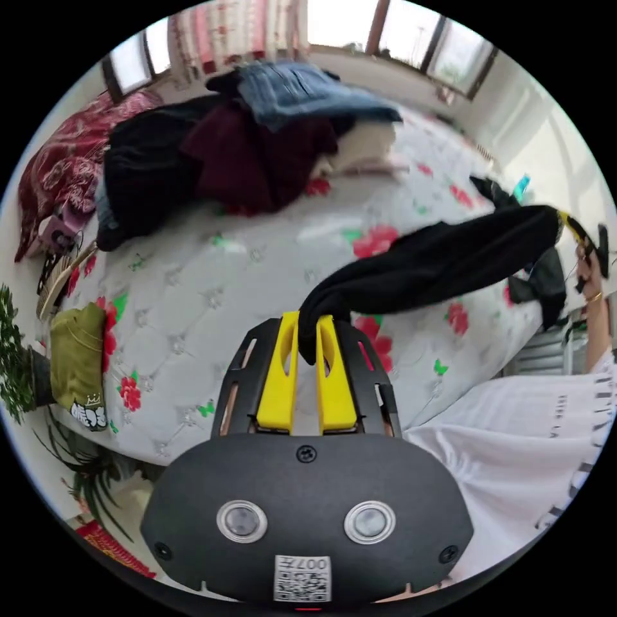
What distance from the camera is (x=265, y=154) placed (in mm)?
296

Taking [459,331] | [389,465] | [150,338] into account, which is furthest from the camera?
[459,331]

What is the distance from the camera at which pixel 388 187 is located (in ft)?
1.349

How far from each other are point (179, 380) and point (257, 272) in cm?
25.8

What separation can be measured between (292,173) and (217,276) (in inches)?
10.72

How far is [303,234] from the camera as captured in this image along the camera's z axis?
13.94 inches

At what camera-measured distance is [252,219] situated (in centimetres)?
35.5

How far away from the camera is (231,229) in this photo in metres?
0.347

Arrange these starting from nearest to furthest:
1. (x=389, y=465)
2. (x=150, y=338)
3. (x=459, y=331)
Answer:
(x=389, y=465)
(x=150, y=338)
(x=459, y=331)

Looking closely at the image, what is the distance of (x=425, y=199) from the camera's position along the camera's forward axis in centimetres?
41.9

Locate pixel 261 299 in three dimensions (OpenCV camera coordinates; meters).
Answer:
(-0.090, -0.026, 0.320)

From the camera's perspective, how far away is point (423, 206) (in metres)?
0.410

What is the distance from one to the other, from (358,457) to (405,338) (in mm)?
326

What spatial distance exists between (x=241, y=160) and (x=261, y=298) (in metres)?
0.299

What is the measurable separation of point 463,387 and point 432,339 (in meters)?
0.153

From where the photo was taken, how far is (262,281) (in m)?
0.327

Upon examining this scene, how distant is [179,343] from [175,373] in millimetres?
60

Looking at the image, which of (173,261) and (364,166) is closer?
(173,261)

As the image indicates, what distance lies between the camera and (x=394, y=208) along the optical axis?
15.48 inches

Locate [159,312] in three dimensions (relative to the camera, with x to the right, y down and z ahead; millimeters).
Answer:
(-314, -3, 297)

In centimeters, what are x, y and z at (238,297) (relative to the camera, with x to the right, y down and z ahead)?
(-13.3, -2.9, 31.8)

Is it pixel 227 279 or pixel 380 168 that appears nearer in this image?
pixel 227 279
